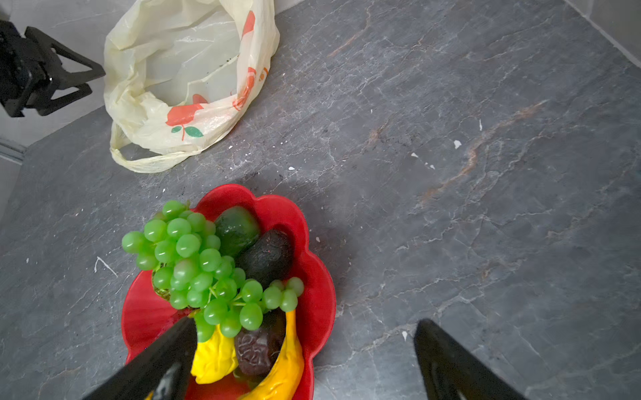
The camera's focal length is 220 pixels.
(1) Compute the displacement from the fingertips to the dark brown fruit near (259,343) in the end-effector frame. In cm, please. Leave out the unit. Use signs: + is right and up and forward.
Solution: -4.2, -11.6, 6.7
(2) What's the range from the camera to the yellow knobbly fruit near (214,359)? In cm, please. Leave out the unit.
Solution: 21.7
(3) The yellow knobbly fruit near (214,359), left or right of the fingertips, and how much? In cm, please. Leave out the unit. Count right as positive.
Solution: -8.7
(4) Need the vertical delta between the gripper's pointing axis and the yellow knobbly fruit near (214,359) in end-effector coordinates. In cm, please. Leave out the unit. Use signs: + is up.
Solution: -13.9
